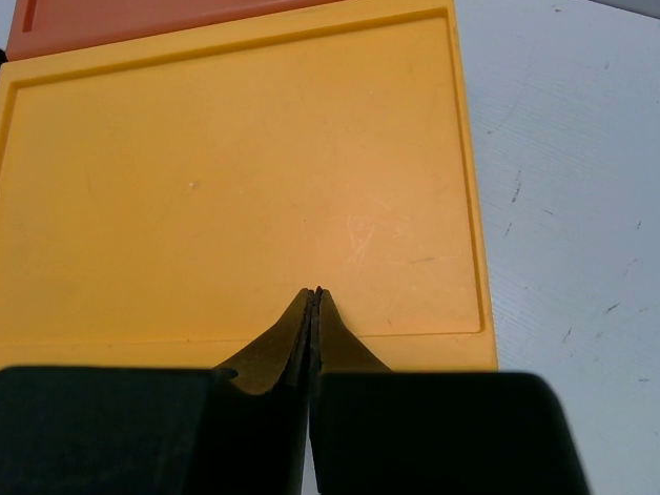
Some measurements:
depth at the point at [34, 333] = 17.4 centimetres.
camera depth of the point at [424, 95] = 16.5 centimetres.
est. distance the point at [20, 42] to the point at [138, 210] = 12.8 centimetres.
